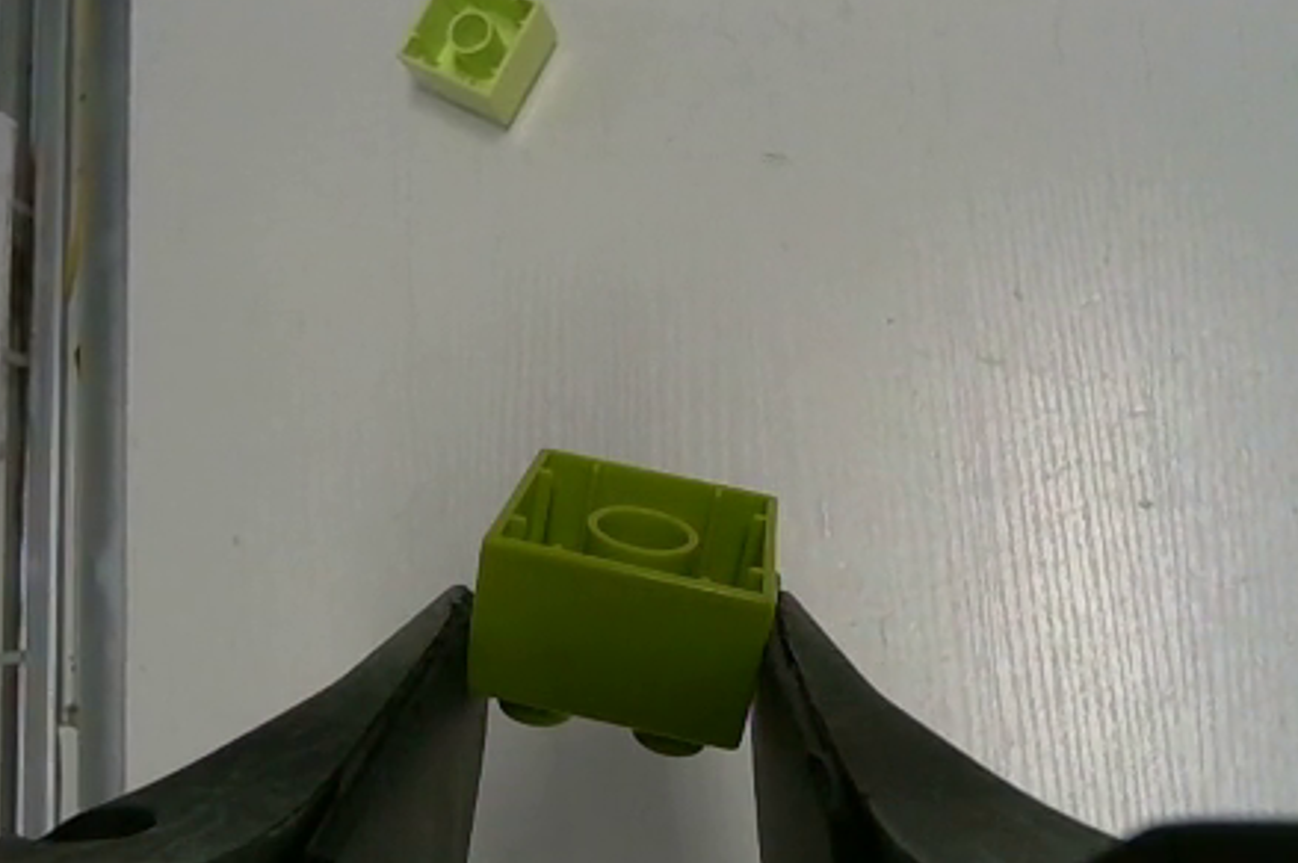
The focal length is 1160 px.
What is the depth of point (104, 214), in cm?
37.0
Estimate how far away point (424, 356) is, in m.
0.34
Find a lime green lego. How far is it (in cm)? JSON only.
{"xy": [625, 577], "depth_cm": 12.1}
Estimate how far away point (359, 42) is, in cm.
35.6
